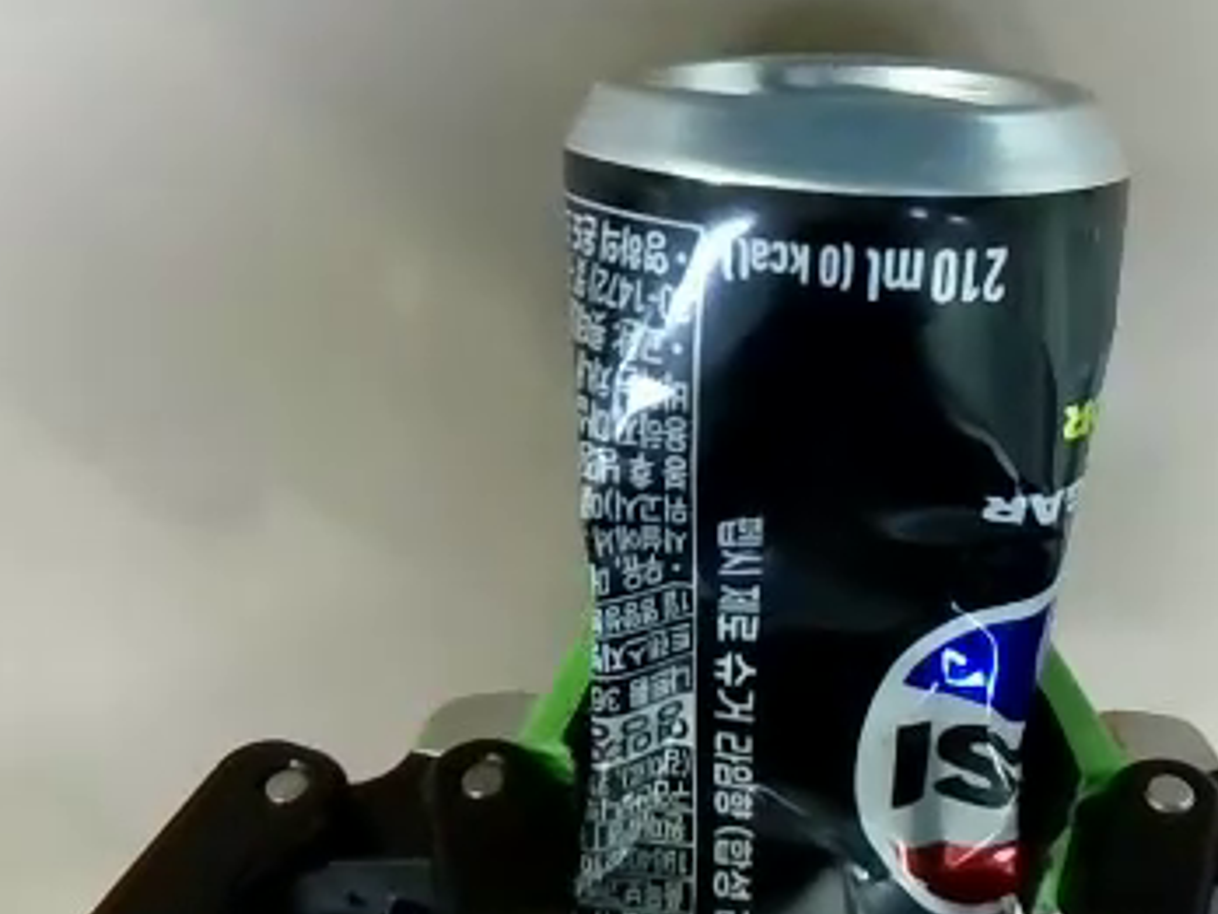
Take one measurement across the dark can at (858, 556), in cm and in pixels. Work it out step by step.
Real size ~ 4.0 cm
Endpoints: (589, 556), (1062, 556)
Size in pixels = 1062 - 589 = 473 px
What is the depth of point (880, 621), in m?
0.100
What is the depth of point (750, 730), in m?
0.103
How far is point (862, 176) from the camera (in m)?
0.092
